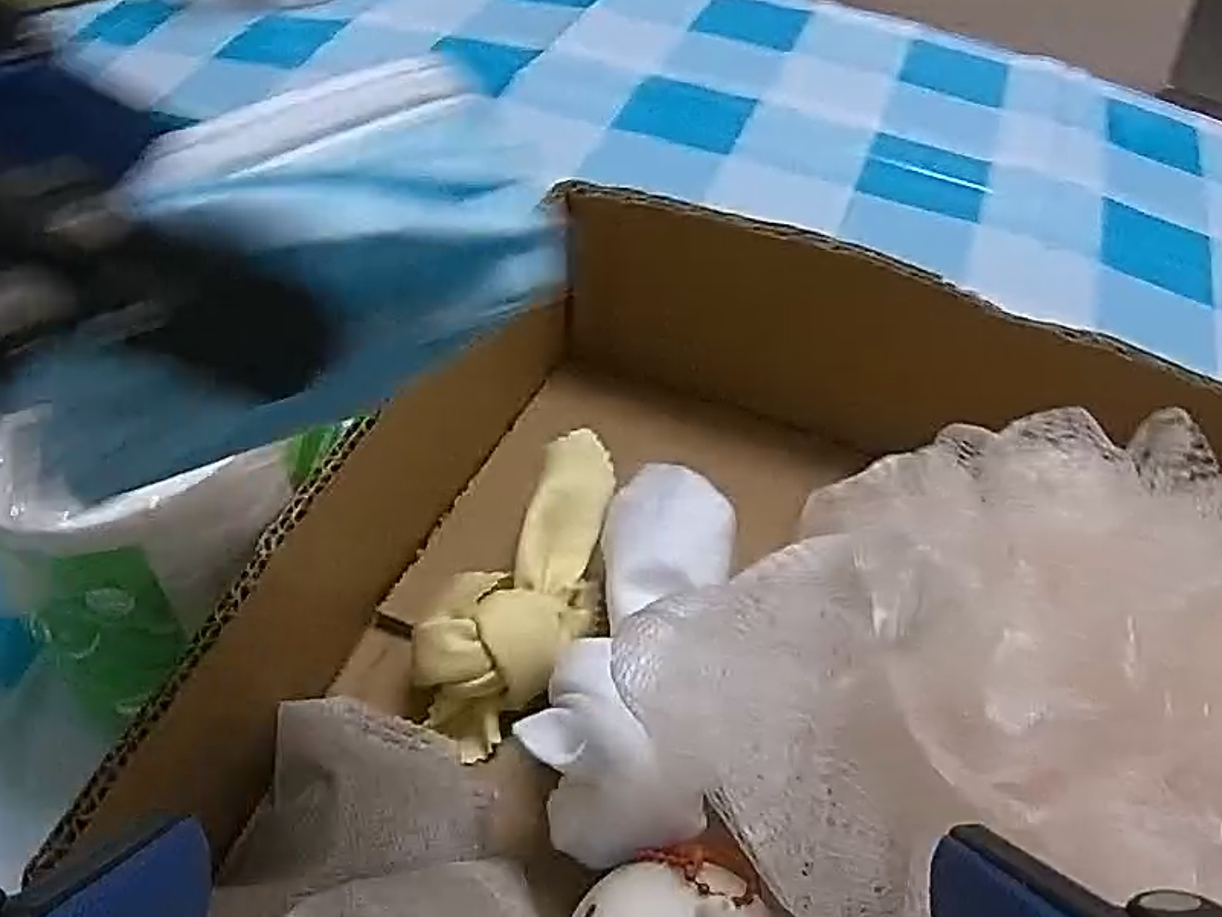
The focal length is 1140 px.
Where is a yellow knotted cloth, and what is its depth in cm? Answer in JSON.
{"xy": [499, 630], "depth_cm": 27.1}
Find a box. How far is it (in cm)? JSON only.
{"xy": [752, 356], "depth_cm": 34.0}
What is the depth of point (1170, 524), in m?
0.19
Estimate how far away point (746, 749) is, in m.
0.21
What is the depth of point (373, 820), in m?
0.25
